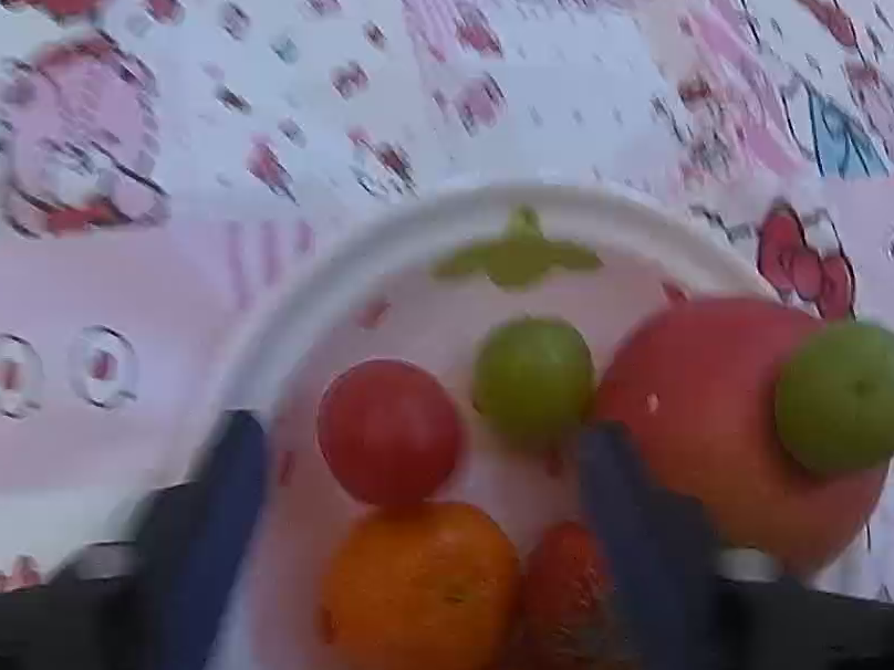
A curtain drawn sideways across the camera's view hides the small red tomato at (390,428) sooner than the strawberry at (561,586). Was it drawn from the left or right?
left
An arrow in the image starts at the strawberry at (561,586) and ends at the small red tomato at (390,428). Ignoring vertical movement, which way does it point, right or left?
left
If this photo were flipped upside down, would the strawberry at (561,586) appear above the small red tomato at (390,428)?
yes
